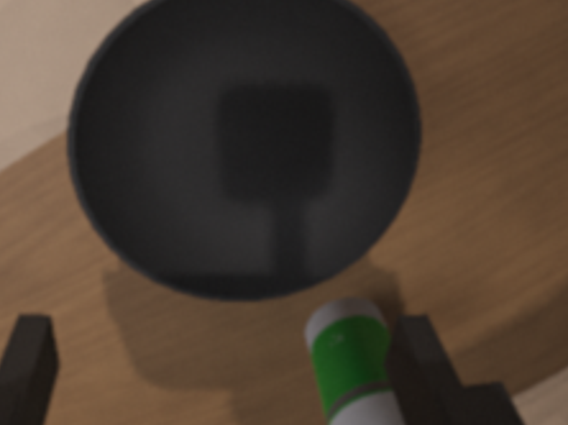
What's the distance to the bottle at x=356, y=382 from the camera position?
~232 mm
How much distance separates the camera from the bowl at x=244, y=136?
~225 mm
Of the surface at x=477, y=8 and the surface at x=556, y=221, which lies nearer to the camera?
the surface at x=477, y=8
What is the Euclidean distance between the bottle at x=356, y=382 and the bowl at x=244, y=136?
~119 mm
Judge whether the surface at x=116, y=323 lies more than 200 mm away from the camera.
yep
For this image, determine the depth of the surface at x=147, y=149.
~220 mm
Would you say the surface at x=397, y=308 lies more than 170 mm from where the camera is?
yep
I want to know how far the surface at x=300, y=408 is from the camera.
~322 mm
